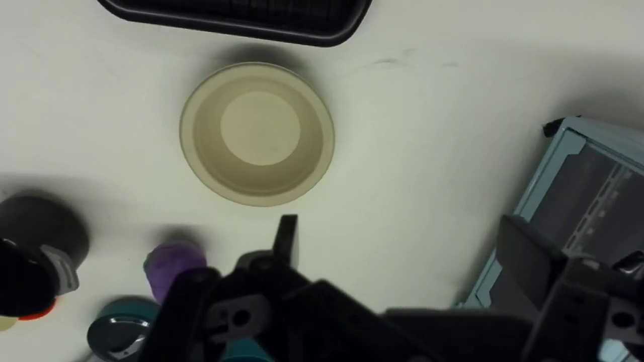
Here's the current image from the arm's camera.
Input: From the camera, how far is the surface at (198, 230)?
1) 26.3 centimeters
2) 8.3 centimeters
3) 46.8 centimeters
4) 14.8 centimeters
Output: 3)
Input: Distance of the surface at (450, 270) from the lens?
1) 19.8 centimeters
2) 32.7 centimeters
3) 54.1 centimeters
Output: 3)
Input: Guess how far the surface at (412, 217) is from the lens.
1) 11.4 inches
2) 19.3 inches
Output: 2)
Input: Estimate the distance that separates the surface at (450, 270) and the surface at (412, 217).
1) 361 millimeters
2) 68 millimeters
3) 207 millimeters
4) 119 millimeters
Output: 4)
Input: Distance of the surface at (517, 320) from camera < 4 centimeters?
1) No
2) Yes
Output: 1)
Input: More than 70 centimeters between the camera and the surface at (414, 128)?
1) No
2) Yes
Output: 1)
